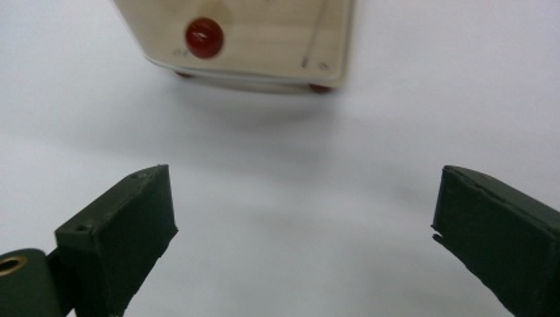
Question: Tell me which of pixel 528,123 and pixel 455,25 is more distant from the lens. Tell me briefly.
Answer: Of pixel 528,123 and pixel 455,25, the one farther from the camera is pixel 455,25.

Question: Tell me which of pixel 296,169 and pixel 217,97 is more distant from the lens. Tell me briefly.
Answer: Of pixel 296,169 and pixel 217,97, the one farther from the camera is pixel 217,97.

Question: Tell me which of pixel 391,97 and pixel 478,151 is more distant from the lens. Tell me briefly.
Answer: Of pixel 391,97 and pixel 478,151, the one farther from the camera is pixel 391,97.

